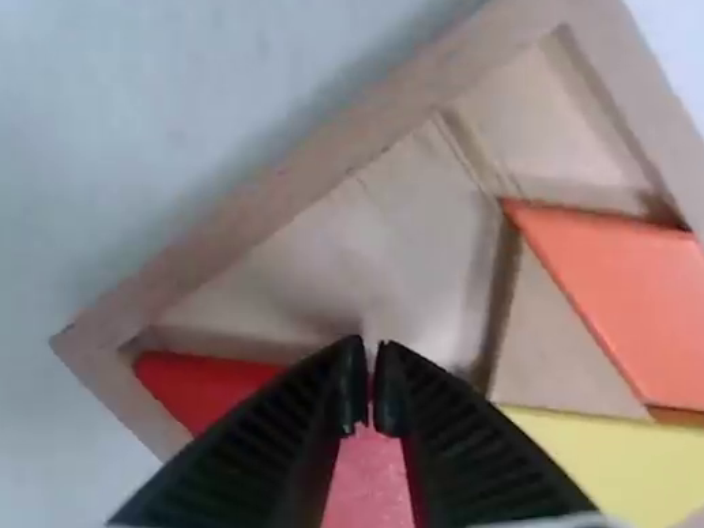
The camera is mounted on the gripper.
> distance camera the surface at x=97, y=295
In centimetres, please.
12.6
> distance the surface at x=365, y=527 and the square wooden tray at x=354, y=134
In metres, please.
0.081
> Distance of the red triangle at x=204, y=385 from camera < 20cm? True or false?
True.
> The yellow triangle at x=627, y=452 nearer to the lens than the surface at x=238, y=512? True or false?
False.
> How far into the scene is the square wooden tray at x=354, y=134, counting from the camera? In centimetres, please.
10.7
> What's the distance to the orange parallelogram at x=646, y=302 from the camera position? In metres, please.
0.110
